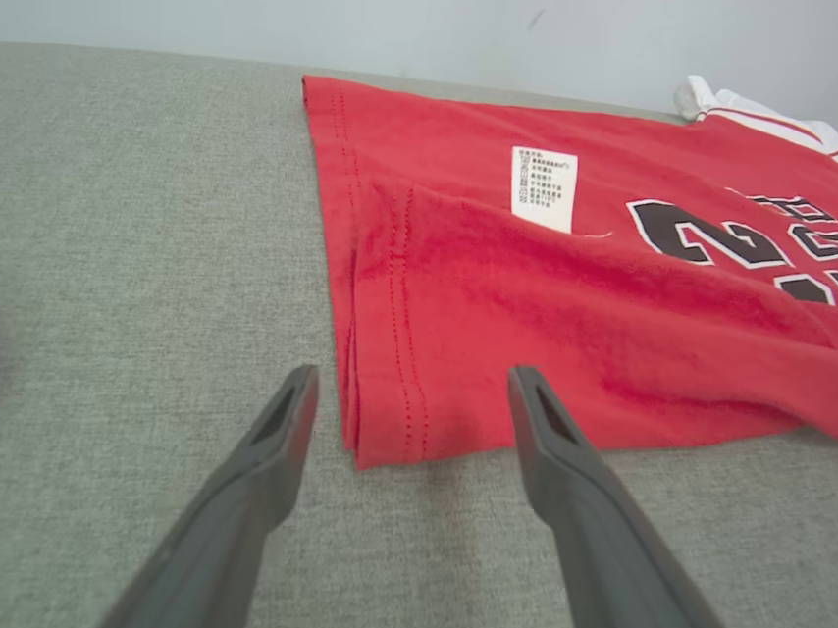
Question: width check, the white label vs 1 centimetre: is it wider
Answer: Yes

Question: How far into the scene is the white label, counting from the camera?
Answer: Approx. 17.2 centimetres

